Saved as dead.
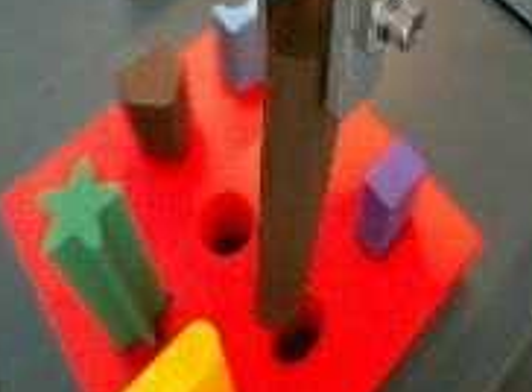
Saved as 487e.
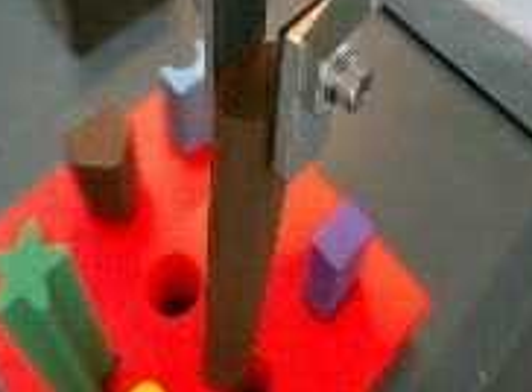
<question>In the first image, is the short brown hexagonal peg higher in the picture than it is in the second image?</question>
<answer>yes</answer>
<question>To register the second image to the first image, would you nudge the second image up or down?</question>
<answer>up</answer>
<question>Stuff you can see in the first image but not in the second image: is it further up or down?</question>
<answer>down</answer>
